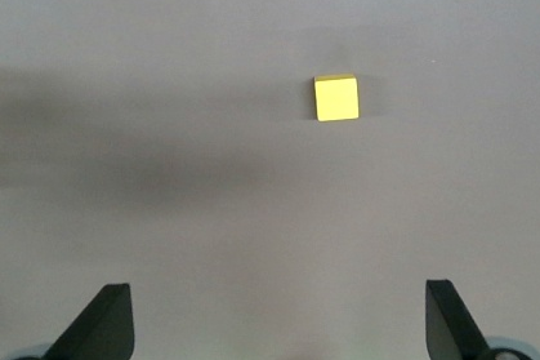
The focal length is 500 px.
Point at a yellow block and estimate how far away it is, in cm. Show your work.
Location: (337, 90)
Opposite edges: (335, 74), (338, 119)
Span in pixels = sqrt((338 - 335)^2 + (119 - 74)^2) = 45 px
Actual span: about 5.4 cm
Distance from the camera = focal length * actual span / span in pixels = 500 * 5.4 / 45 = 60.0 cm
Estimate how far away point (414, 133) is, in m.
0.66
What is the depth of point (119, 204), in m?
0.68
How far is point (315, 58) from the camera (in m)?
0.64
